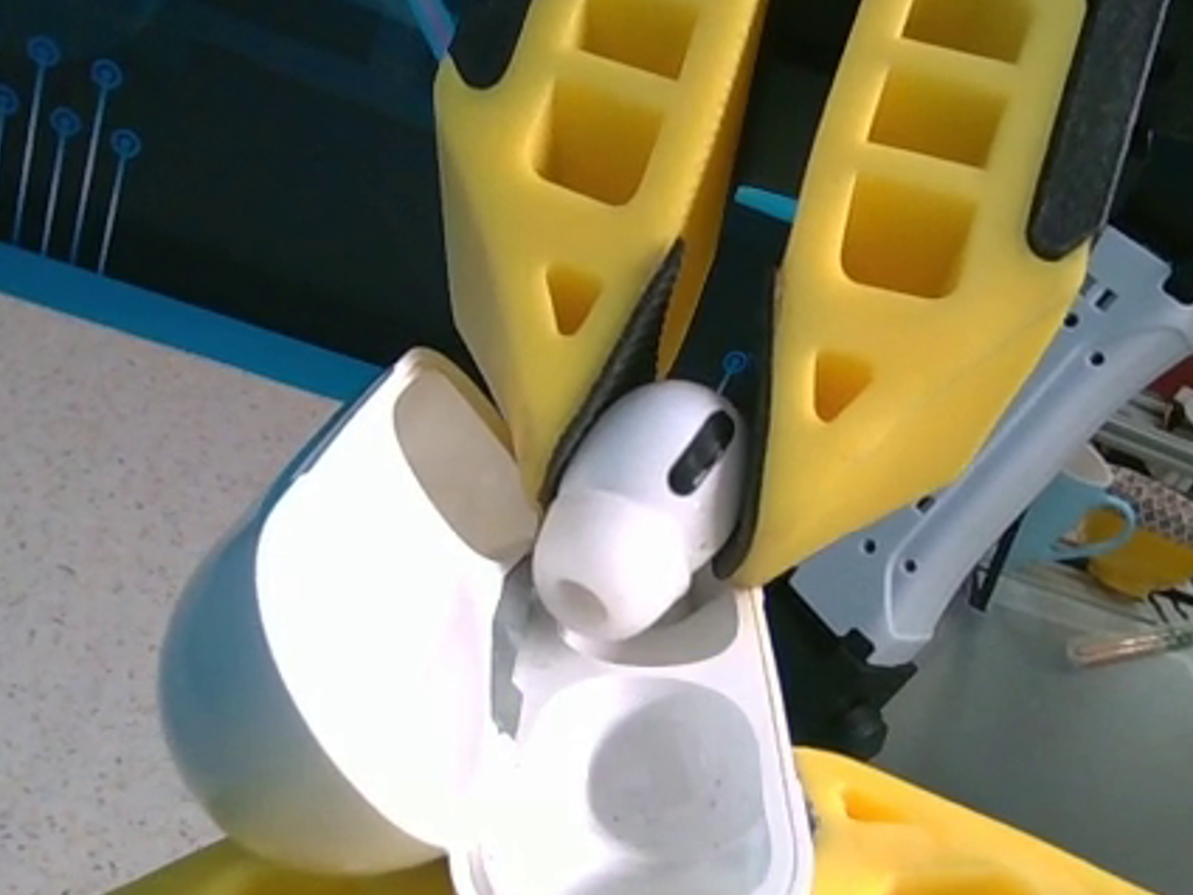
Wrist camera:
the small whitish plastic earbud near [642, 516], width 13 millimetres
How long is it, the small whitish plastic earbud near [642, 516]? 24 millimetres
Identify the one closer to the camera: the charging case near [378, 702] or the small whitish plastic earbud near [642, 516]. the charging case
